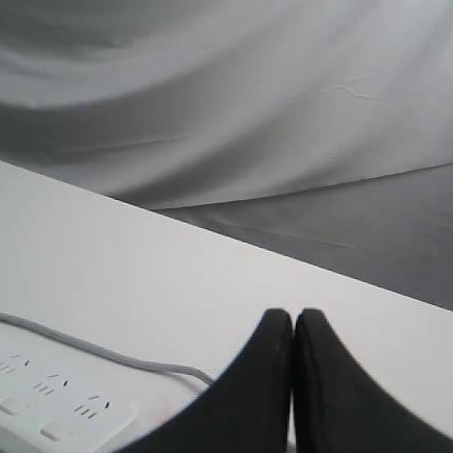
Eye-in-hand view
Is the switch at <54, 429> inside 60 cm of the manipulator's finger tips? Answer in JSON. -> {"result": true}
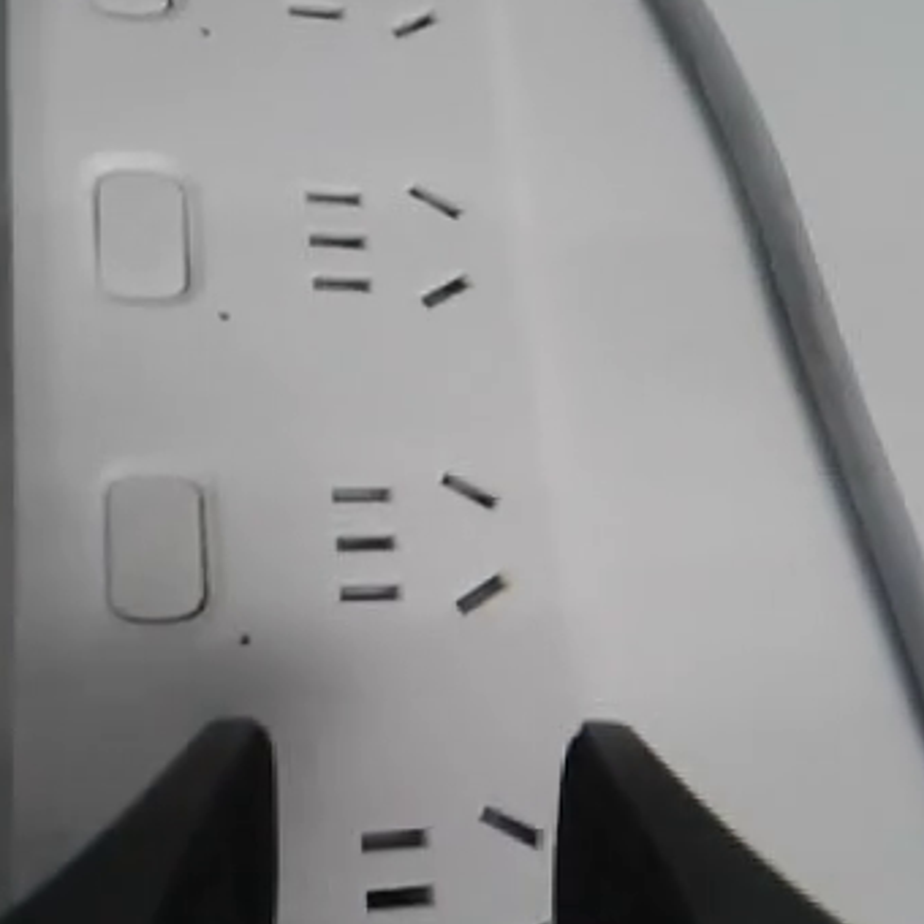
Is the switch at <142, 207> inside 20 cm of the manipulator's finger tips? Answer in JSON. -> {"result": true}
